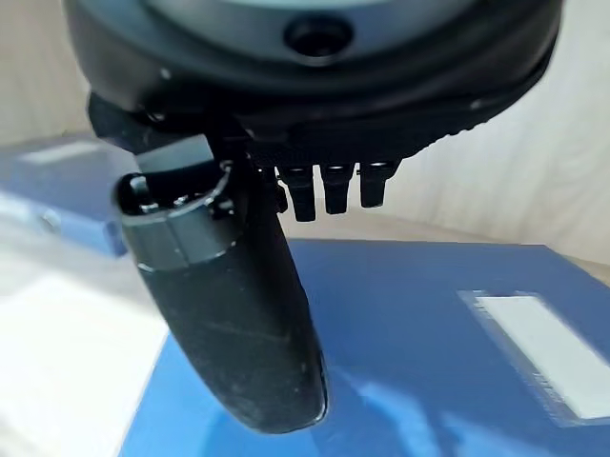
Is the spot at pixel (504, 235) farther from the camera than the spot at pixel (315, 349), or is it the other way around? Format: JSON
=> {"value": "spot at pixel (504, 235)"}
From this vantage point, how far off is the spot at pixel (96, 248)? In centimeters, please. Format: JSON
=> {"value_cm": 27.3}
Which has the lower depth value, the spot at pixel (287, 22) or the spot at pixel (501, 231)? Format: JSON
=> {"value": "spot at pixel (287, 22)"}
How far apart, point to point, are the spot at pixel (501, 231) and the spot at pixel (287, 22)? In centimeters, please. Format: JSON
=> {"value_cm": 37.7}
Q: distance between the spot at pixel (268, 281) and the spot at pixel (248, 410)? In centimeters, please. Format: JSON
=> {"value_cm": 4.0}
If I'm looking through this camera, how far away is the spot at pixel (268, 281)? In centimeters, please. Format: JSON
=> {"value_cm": 6.7}
